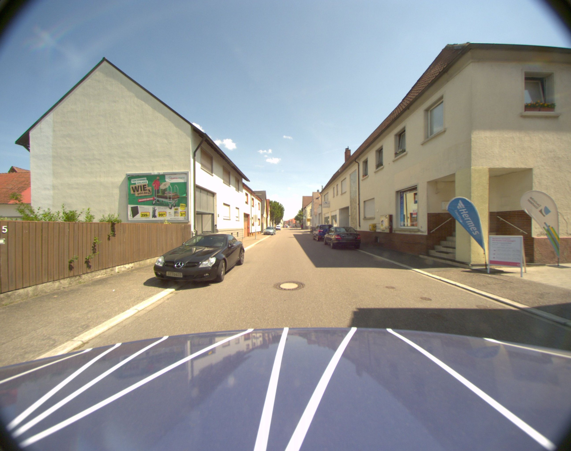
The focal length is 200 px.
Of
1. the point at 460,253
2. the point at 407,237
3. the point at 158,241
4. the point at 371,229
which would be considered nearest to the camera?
the point at 460,253

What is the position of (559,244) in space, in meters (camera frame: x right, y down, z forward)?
(8.55, 0.54, 6.28)

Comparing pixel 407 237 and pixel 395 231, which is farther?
pixel 395 231

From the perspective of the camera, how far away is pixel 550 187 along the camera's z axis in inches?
256

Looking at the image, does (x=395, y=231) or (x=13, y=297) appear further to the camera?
(x=395, y=231)

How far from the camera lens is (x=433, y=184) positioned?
8.43 meters

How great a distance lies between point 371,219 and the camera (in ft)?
46.2

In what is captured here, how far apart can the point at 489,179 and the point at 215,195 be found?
14.9 meters

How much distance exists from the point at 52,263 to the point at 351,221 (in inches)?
723

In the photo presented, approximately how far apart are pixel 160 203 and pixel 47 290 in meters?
7.56

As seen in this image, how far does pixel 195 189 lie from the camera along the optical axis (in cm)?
1230

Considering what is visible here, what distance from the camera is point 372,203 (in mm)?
14235

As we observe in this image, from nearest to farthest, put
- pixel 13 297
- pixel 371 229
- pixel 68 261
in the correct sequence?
pixel 13 297 → pixel 68 261 → pixel 371 229

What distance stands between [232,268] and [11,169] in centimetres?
3696

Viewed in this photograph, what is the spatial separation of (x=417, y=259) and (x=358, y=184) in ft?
30.6

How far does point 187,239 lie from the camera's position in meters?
10.9

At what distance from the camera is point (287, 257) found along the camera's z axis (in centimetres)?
1041

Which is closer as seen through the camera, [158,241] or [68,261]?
[68,261]

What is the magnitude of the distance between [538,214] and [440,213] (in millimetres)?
2599

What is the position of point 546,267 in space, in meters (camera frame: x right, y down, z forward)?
(8.45, 1.30, 6.53)

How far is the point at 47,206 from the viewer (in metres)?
11.9

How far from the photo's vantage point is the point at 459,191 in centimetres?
688

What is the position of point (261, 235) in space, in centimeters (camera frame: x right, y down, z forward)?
(-414, 121, 3250)
